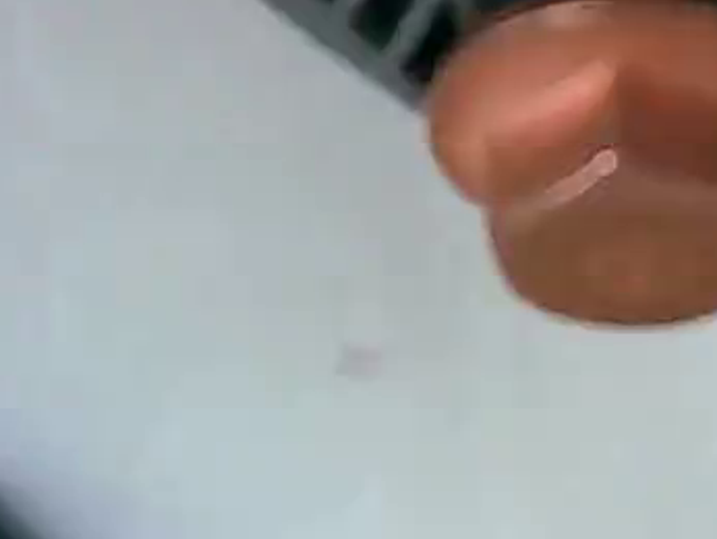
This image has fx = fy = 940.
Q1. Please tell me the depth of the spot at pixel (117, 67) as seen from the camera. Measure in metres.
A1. The depth is 0.289 metres.

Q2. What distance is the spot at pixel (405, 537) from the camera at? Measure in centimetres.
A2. 27.8 centimetres or so.

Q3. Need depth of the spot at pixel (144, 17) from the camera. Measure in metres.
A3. Looks like 0.293 metres.

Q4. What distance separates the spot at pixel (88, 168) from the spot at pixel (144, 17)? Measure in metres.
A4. Straight line: 0.050 metres.

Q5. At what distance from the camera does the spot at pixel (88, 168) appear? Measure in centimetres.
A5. Roughly 28.2 centimetres from the viewpoint.

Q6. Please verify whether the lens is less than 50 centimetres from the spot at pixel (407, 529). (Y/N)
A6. Y.

